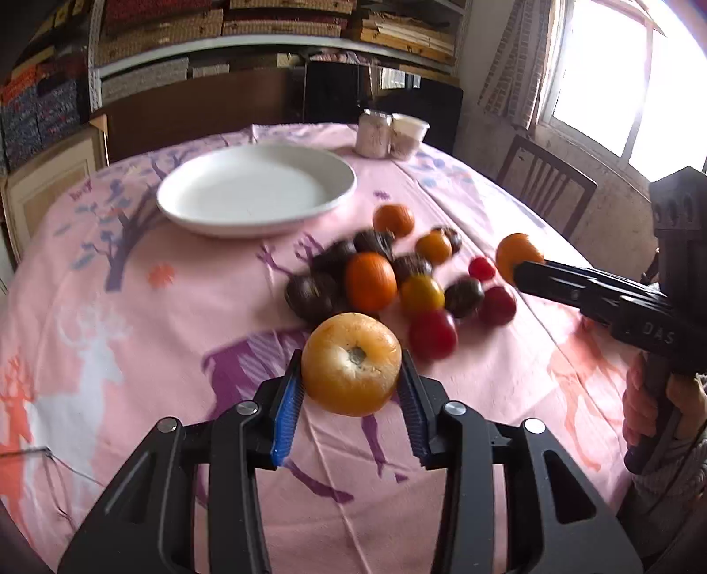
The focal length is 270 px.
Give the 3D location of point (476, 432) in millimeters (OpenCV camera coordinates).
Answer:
(36, 41, 64)

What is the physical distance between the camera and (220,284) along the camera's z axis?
0.720 ft

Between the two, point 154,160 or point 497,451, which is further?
point 154,160

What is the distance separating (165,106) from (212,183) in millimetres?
866

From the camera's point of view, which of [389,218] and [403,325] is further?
[389,218]

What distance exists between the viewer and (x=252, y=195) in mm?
327

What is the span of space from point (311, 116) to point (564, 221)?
109.2cm

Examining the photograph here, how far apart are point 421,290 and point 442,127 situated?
154.7cm

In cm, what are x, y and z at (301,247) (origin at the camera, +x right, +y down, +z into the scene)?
(-4.9, -4.3, 26.6)

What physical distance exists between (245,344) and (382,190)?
29.8cm

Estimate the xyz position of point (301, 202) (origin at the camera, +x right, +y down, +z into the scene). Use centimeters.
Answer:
(-6.1, -10.9, 32.2)

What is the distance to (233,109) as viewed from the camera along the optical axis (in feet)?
2.842

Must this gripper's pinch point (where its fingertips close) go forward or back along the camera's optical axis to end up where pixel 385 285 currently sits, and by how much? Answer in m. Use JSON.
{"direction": "forward", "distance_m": 0.072}

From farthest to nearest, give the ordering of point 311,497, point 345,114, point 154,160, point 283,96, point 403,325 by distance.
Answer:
point 345,114
point 283,96
point 154,160
point 403,325
point 311,497

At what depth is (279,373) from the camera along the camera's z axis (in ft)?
0.582

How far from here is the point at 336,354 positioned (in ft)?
0.324

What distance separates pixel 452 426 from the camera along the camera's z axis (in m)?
0.070

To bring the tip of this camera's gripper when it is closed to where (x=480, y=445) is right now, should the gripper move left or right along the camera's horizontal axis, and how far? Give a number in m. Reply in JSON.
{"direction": "right", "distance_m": 0.036}

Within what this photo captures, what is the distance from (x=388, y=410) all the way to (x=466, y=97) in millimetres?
1797

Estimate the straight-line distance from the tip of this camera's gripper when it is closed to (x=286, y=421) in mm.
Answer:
56

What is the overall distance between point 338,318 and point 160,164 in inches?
19.78

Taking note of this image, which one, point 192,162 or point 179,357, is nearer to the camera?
point 179,357

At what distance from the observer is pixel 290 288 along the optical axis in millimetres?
203

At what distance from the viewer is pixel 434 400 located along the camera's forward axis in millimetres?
83

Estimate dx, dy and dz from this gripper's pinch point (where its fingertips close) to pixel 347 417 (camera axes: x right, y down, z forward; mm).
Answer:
(-2, 47, 32)

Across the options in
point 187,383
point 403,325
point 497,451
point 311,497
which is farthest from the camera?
point 403,325

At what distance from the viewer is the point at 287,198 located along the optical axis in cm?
32.9
